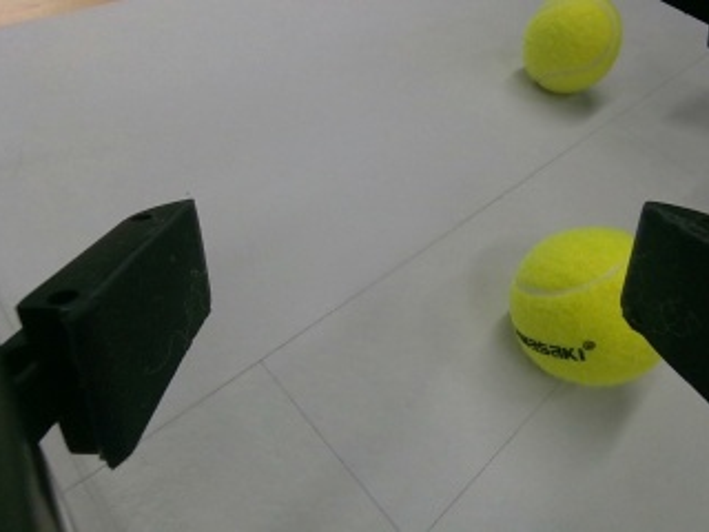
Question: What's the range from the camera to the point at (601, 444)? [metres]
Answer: 0.197 m

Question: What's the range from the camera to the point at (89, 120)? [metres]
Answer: 0.277 m

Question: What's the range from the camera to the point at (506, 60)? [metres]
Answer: 0.375 m

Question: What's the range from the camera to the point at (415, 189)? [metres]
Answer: 0.274 m

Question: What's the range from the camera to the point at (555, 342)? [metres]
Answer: 0.181 m

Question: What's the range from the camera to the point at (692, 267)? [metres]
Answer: 0.076 m

